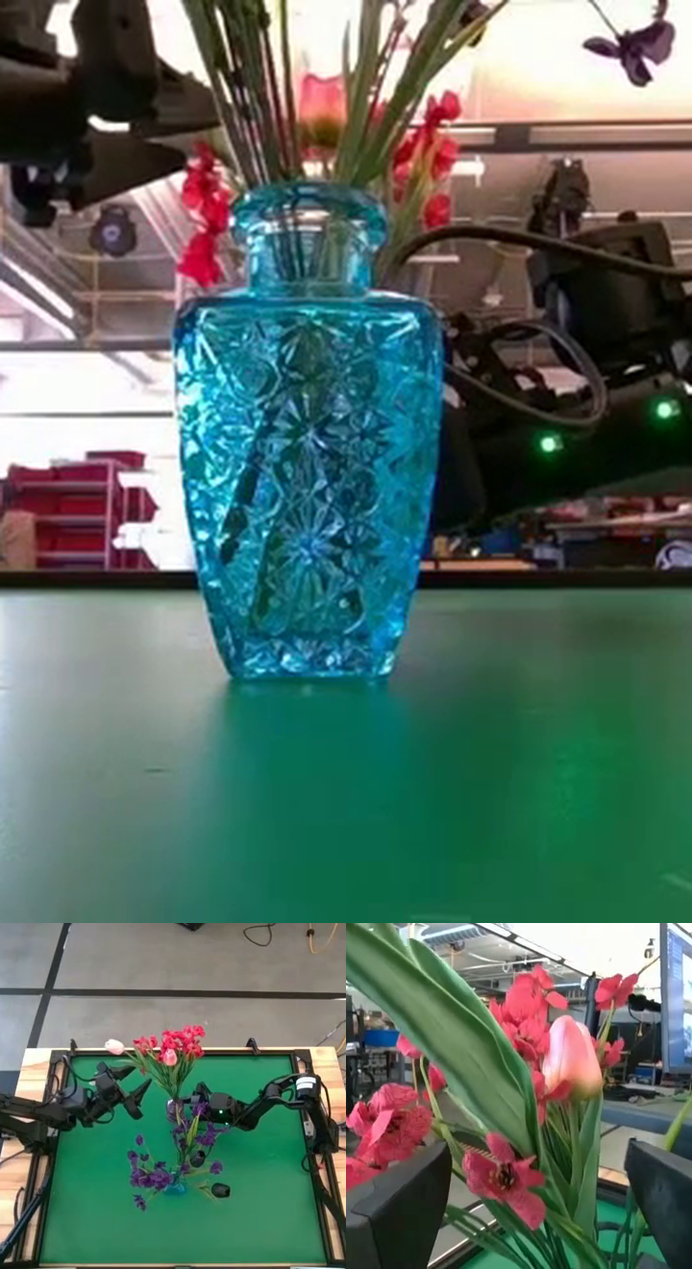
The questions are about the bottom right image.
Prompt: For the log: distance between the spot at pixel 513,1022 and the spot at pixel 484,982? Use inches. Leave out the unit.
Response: 205

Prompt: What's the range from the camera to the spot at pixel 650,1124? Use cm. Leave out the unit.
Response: 88

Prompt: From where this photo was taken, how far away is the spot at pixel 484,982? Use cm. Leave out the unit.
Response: 504

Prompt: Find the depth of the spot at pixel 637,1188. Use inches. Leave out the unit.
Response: 4

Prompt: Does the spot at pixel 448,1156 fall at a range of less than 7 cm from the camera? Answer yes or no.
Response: No

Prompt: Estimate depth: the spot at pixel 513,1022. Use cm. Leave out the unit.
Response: 18

